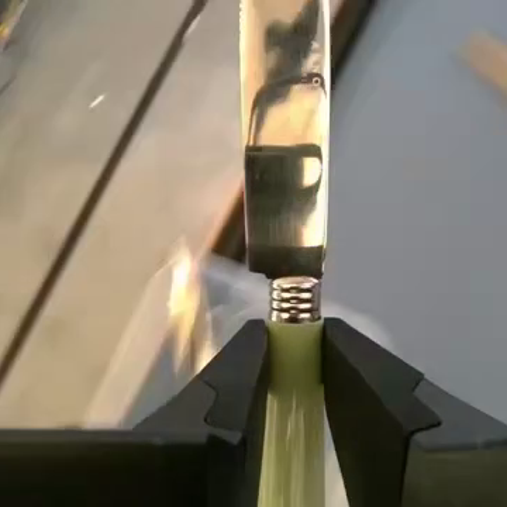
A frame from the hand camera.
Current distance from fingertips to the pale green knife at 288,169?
It measures 4.0 cm.
